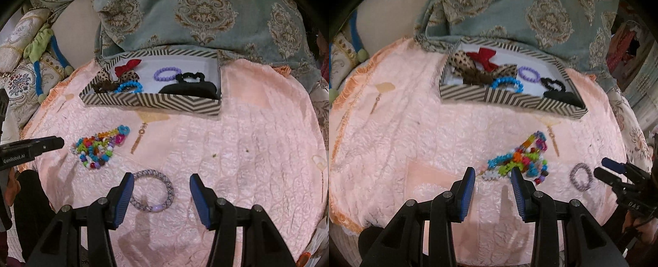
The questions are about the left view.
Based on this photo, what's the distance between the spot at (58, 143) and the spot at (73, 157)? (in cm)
5.7 cm
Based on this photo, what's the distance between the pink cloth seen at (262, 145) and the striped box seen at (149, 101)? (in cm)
20.5 cm
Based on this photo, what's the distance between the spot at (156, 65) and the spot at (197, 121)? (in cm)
23.9 cm
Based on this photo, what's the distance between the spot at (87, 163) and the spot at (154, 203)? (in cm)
12.9 cm
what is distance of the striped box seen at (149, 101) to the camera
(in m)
0.228 m
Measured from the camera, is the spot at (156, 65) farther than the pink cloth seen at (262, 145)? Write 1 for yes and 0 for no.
1
